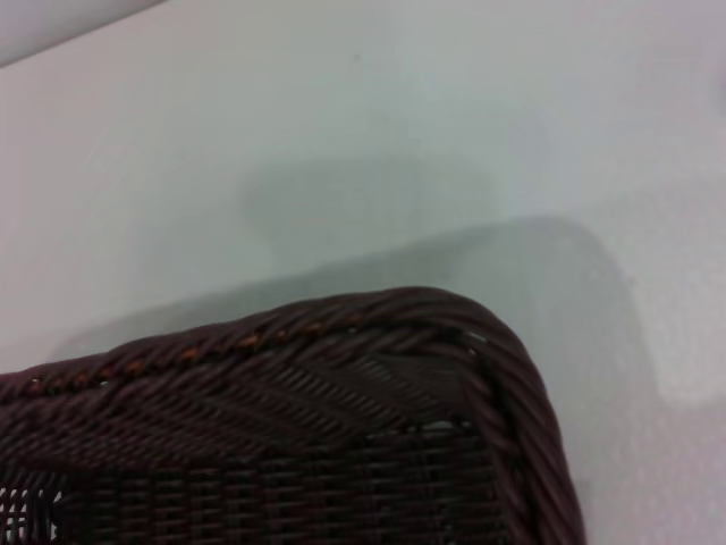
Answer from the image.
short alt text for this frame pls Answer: Corner of a dark wicker basket on a white surface
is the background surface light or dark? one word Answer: Light
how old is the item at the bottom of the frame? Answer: Can't tell its age from a photo.
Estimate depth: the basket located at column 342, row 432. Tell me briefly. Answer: 10.8in.
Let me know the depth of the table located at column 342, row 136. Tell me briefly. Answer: Depth: 12.8in.
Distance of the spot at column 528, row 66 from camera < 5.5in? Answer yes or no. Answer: No
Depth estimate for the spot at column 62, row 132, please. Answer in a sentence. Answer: The spot at column 62, row 132 sits about 16.4in away.
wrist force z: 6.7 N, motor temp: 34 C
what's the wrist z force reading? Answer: 6.7 N
